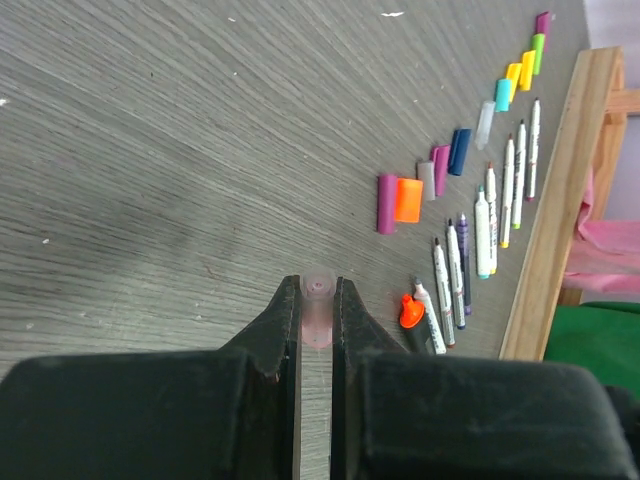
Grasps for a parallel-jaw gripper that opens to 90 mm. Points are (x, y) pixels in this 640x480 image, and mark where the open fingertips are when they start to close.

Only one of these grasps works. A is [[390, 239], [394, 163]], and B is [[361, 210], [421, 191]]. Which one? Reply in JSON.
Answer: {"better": "A", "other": "blocked"}

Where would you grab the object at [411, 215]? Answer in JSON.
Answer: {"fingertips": [[387, 246], [400, 162]]}

